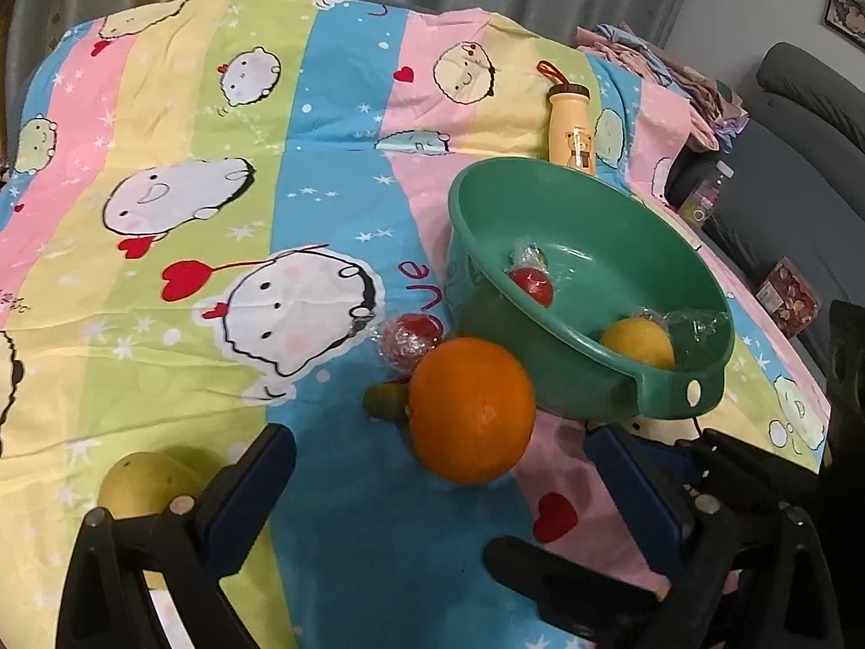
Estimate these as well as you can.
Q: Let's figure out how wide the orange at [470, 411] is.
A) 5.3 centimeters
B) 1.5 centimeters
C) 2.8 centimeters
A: A
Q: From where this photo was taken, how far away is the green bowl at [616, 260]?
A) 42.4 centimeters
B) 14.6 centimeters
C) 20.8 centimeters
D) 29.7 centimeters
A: D
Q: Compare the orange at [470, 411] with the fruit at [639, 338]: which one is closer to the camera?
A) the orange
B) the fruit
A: A
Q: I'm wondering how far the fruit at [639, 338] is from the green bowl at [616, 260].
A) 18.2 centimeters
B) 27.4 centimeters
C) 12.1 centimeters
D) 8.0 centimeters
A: C
